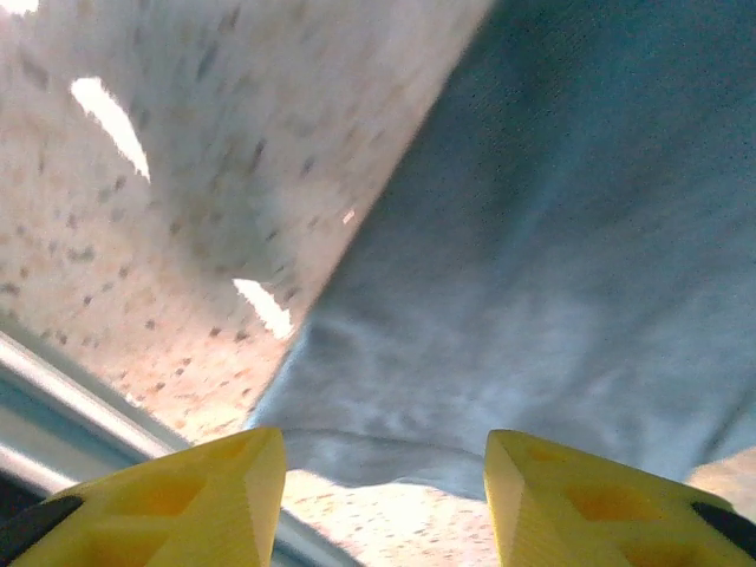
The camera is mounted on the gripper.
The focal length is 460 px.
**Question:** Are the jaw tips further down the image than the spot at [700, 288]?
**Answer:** Yes.

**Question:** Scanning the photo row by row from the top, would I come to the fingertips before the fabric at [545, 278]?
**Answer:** No.

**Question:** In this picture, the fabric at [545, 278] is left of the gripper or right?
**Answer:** Right, I think.

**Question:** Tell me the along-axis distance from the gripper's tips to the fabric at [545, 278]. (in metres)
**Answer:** 0.043 metres in the pointing direction.

